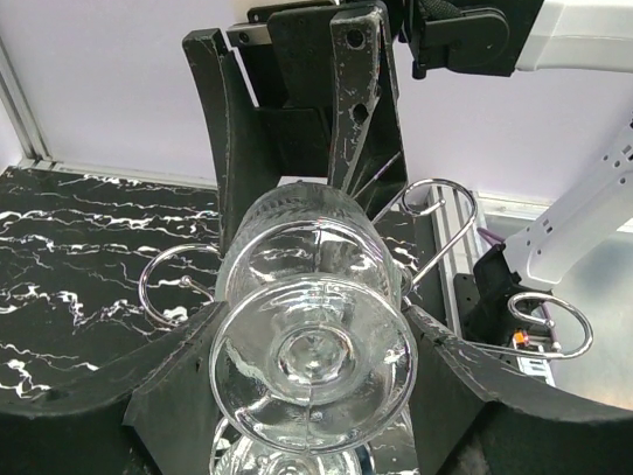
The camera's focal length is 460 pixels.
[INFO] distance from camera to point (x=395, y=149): 249mm
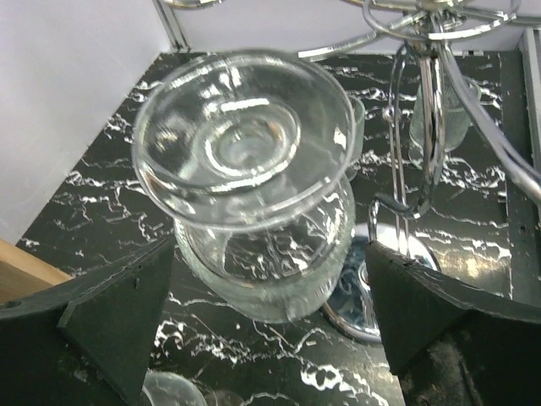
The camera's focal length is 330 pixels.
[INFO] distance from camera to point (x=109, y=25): 641mm
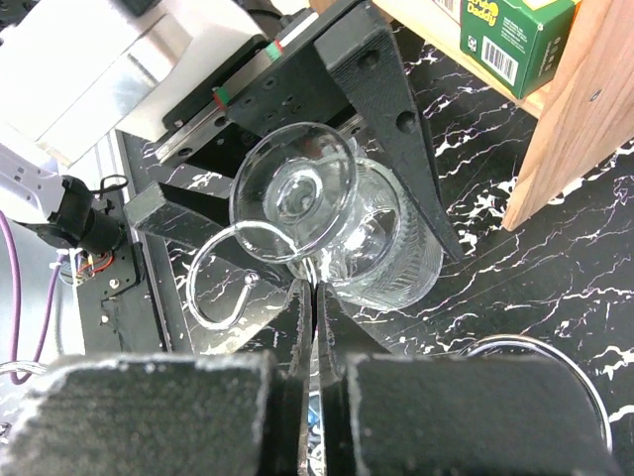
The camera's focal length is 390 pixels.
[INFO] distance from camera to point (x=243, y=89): 132mm
